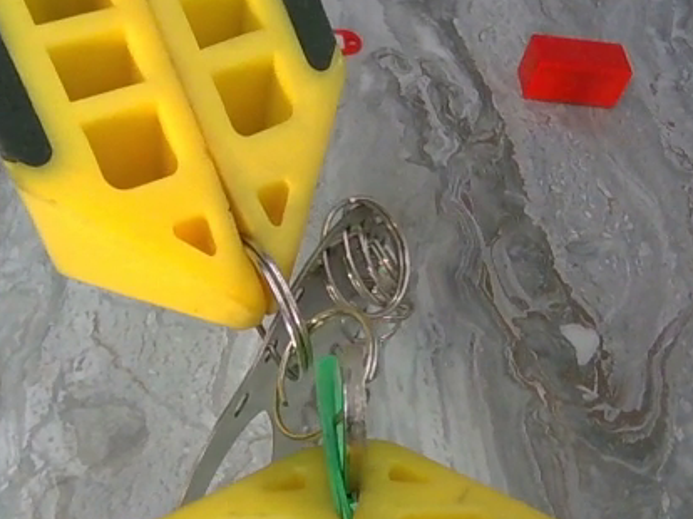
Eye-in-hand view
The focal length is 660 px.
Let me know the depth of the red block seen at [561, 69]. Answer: 39.7 centimetres
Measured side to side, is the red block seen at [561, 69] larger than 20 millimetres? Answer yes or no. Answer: Yes
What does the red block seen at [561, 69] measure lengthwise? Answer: 6.6 centimetres
